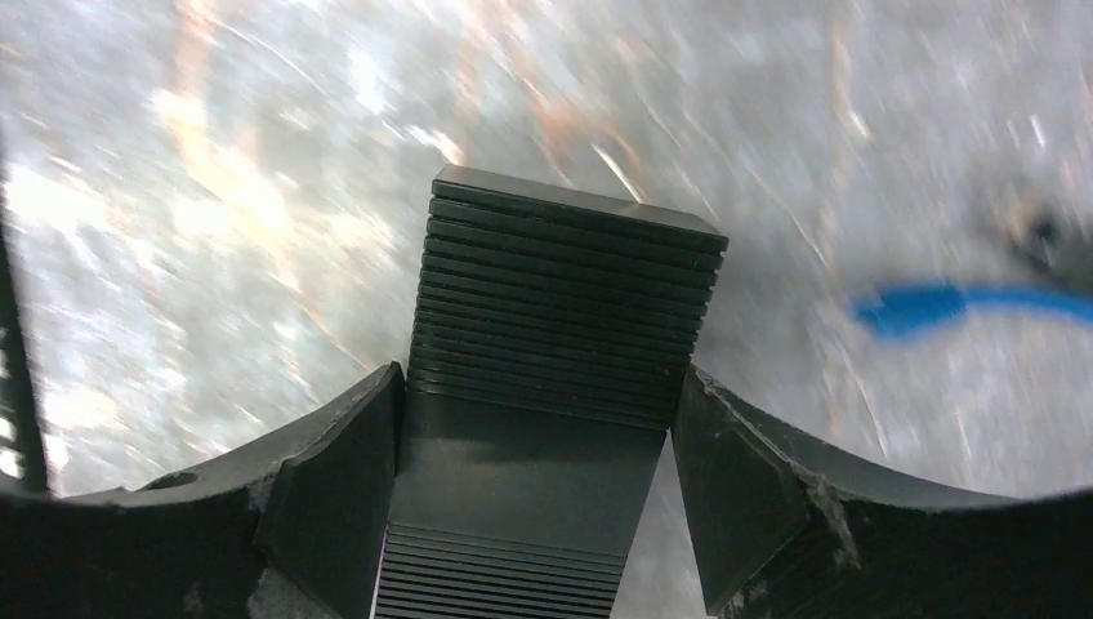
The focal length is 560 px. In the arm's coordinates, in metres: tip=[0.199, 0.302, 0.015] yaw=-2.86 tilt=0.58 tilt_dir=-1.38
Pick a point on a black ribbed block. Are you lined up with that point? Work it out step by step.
Black ribbed block: at (560, 285)
Where the gripper would land: (537, 374)
Offset right in the picture ≈ 0.004 m
Offset up in the picture ≈ 0.029 m
Picture right, in the arm's axes = (cos(yaw), sin(yaw)) = (cos(-2.86), sin(-2.86)) = (-0.961, -0.278)
Picture up, in the arm's axes = (-sin(yaw), cos(yaw)) = (0.278, -0.961)
Move = offset right × picture right + offset up × picture up = 0.004 × (-0.961, -0.278) + 0.029 × (0.278, -0.961) = (0.004, -0.029) m
Target = tip + move = (0.199, 0.302) + (0.004, -0.029) = (0.203, 0.273) m
Distance to move = √(0.004² + (-0.029)²) = 0.029 m
Lined up (within 0.02 m)? 0.029 ≥ 0.02, so no
